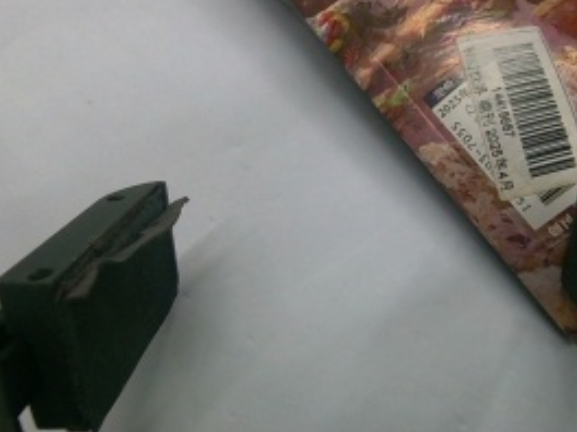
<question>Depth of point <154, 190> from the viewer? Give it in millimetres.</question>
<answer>92 millimetres</answer>
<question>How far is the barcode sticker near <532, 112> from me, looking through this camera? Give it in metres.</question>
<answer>0.113 metres</answer>
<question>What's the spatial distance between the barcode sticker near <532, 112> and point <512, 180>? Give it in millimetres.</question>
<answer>19 millimetres</answer>
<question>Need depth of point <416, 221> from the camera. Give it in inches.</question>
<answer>4.6 inches</answer>
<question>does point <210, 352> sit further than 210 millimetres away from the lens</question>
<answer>no</answer>
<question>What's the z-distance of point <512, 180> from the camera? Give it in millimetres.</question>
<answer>109 millimetres</answer>
